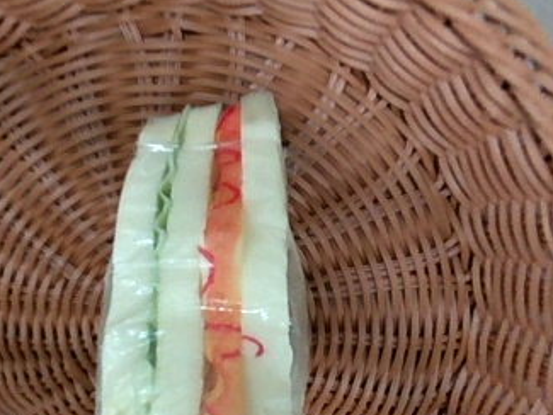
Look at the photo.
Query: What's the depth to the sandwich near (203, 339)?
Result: 16.6 centimetres
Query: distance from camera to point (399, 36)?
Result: 19.8 centimetres
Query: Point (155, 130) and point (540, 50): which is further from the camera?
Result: Point (155, 130)
